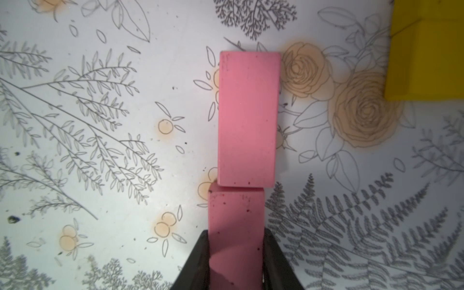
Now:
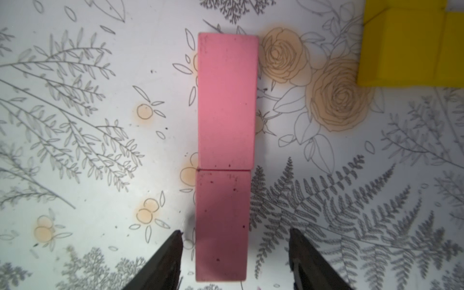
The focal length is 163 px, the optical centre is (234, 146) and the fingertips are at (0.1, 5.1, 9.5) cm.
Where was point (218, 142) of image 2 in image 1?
[238, 159]
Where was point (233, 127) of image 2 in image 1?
[253, 144]
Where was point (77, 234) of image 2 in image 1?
[98, 244]
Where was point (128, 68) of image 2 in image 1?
[152, 85]
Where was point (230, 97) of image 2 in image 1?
[251, 113]
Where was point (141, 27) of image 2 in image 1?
[165, 46]
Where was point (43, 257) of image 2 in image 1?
[66, 266]
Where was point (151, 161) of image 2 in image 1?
[170, 175]
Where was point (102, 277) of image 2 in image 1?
[119, 289]
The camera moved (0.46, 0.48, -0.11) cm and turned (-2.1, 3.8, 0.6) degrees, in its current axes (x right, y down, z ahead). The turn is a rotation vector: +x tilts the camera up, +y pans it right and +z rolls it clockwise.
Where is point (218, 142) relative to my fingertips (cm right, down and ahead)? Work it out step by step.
Same point in image 1: (238, 159)
Lens distortion: small, but non-square pixels can throw off triangulation
Depth ≈ 8.2 cm
Right of the camera = (x - centre x) × depth / focal length = (218 - 234) × 8.2 / 163 = -0.8 cm
Down from the camera = (y - centre y) × depth / focal length = (142 - 146) × 8.2 / 163 = -0.2 cm
From the fingertips = (right, down, depth) - fingertips = (-0.8, -0.2, 8.2) - (0.1, 5.1, 9.5) = (-0.9, -5.3, -1.3) cm
If I closed now, would that point be between the fingertips? no
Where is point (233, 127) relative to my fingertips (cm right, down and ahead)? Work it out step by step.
Same point in image 1: (253, 144)
Lens distortion: small, but non-square pixels can throw off triangulation
Depth ≈ 8.2 cm
Right of the camera = (x - centre x) × depth / focal length = (233 - 234) × 8.2 / 163 = -0.1 cm
Down from the camera = (y - centre y) × depth / focal length = (127 - 146) × 8.2 / 163 = -1.0 cm
From the fingertips = (right, down, depth) - fingertips = (-0.1, -1.0, 8.2) - (0.1, 5.1, 9.5) = (-0.2, -6.1, -1.3) cm
If I closed now, would that point be between the fingertips? no
